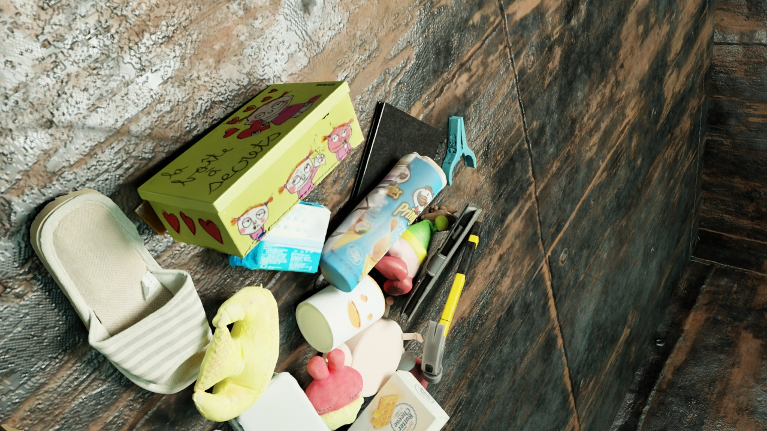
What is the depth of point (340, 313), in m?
0.759
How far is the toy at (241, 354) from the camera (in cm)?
68.0
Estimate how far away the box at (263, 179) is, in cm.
58.7
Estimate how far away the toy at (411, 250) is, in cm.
86.8
